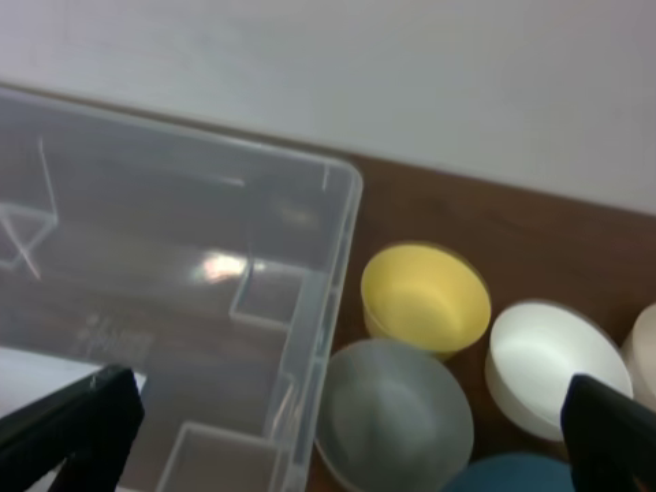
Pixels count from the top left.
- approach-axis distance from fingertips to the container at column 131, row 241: 32.2 centimetres
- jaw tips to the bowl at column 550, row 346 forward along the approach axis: 26.9 centimetres
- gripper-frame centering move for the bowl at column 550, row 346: right by 19.2 centimetres, down by 18.9 centimetres
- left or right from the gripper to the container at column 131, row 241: left
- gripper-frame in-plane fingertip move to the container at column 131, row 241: left by 21.1 centimetres, down by 10.6 centimetres
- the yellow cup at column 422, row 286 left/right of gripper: right
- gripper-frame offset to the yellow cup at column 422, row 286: right by 7.7 centimetres, down by 15.4 centimetres, forward by 32.1 centimetres
